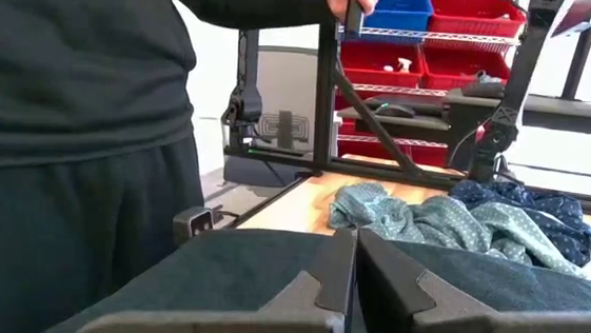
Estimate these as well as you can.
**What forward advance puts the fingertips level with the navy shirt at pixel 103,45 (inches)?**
It's 10.4 inches.

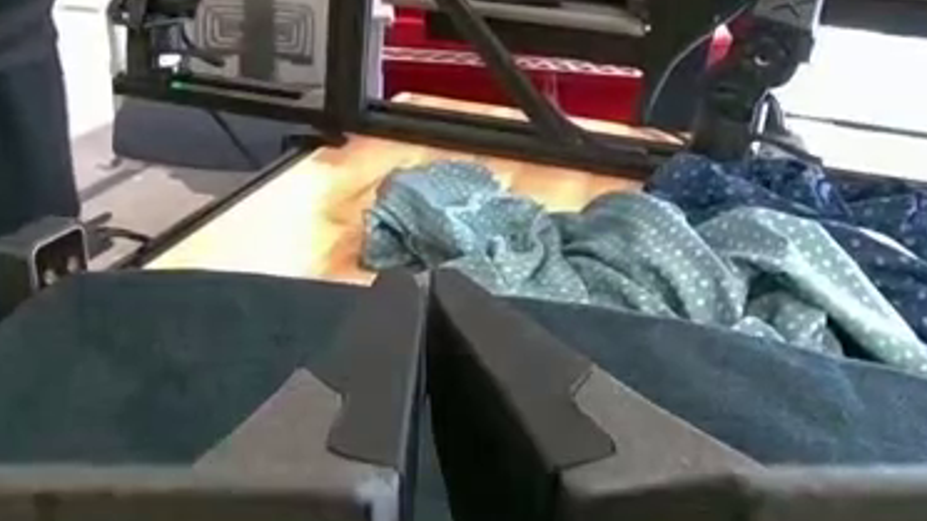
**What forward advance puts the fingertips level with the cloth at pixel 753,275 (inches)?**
It's 10.0 inches.

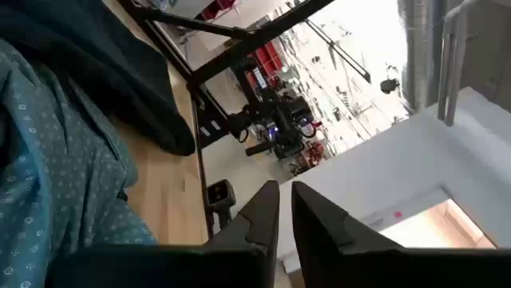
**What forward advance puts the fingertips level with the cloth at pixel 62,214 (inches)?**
It's 2.3 inches.

